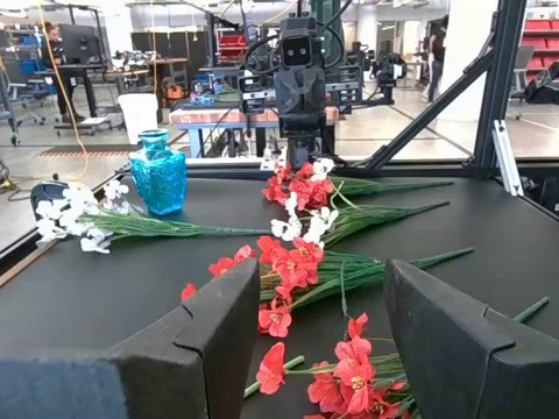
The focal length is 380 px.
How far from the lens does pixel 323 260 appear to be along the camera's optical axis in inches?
15.44

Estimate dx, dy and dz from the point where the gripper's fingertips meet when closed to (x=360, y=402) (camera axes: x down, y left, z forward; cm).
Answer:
(9.8, -3.6, 11.8)

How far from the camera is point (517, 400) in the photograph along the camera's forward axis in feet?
0.170

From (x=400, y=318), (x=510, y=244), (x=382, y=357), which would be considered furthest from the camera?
(x=510, y=244)

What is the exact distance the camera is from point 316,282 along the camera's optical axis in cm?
36.1

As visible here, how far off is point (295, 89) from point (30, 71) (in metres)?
5.382

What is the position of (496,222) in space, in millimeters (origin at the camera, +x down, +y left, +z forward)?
(19, -313, 531)

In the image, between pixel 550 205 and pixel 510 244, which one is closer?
pixel 510 244

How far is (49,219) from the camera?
51.5 centimetres

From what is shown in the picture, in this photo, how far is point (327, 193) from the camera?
594mm

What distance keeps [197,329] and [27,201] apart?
3.716 metres

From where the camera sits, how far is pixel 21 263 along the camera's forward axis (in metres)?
0.481

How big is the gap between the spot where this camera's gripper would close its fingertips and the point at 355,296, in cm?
29.2

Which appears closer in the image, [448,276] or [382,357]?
[382,357]

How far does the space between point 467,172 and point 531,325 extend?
1.489 feet

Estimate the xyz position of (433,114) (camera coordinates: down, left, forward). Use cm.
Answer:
(-17.6, -28.7, 69.0)

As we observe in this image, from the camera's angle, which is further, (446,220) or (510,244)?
(446,220)

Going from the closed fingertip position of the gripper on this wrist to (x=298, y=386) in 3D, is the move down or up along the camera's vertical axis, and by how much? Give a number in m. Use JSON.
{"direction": "down", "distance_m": 0.116}

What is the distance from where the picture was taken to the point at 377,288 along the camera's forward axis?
395mm

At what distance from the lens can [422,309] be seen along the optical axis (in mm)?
80

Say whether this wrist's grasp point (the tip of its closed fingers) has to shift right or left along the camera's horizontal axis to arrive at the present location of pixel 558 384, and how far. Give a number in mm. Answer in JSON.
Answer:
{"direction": "right", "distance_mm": 20}

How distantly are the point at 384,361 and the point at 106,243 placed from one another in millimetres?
396

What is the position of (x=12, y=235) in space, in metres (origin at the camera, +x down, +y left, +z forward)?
(0.180, 1.821, 2.616)

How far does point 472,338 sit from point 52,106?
614.4 centimetres

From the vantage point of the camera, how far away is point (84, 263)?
479mm

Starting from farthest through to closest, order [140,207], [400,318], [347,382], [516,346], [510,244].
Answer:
[140,207], [510,244], [347,382], [400,318], [516,346]

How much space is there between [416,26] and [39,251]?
14.336 feet
